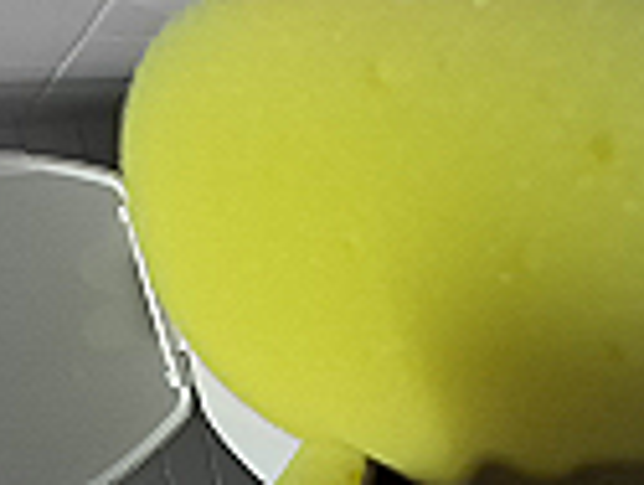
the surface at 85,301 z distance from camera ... 51.9 cm.
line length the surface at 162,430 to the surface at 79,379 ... 10.7 cm.
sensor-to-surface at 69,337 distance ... 50.9 cm.
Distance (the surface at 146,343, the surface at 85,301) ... 8.1 cm.
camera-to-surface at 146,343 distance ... 53.3 cm.
